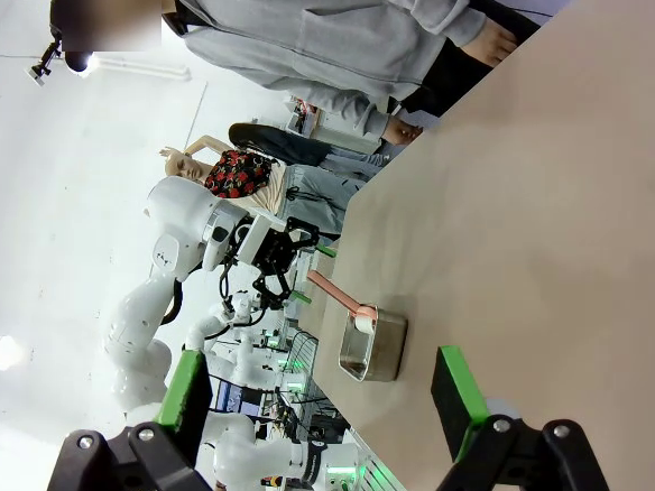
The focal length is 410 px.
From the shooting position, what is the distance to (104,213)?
3.919m

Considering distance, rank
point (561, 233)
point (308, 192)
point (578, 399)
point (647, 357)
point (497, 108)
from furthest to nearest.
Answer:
point (308, 192) > point (497, 108) > point (561, 233) > point (578, 399) > point (647, 357)

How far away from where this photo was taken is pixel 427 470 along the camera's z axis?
0.442 meters

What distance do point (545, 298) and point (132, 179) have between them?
4.427 metres

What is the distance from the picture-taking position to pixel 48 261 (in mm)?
3680

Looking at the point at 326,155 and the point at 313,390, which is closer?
the point at 313,390

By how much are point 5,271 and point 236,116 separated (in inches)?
127.02

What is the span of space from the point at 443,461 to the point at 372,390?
290mm

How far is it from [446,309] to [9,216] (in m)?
4.771

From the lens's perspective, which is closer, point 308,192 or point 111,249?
point 308,192

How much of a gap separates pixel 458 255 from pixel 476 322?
0.113 metres

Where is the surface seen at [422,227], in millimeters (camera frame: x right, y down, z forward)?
(159, -31, 669)

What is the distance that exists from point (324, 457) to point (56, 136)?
4.477m

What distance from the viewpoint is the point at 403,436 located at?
53.7 cm

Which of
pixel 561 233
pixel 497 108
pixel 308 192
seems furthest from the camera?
pixel 308 192

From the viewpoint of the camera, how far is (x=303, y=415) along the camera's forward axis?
2.040 meters

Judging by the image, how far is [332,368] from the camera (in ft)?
3.315

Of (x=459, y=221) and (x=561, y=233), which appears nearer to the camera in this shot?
(x=561, y=233)

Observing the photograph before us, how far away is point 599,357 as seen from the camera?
0.832 ft

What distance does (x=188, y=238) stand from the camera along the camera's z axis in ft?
2.188

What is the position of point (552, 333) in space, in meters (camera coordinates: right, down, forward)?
(0.200, 0.077, 0.316)

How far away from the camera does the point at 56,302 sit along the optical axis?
3.687 m

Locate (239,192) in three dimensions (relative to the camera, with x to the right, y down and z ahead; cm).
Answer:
(-45.2, -27.5, 204.4)
